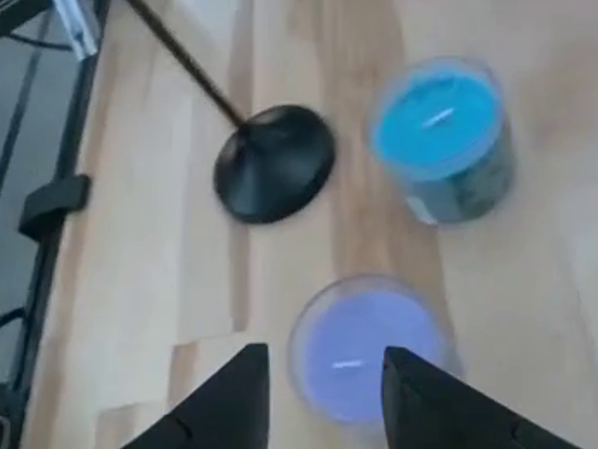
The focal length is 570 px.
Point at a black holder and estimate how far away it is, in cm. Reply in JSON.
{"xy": [275, 163], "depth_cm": 26.8}
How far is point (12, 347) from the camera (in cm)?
32.8
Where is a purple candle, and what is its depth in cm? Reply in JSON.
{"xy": [367, 315], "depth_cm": 19.0}
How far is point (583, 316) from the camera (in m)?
0.19
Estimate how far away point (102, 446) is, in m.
0.27
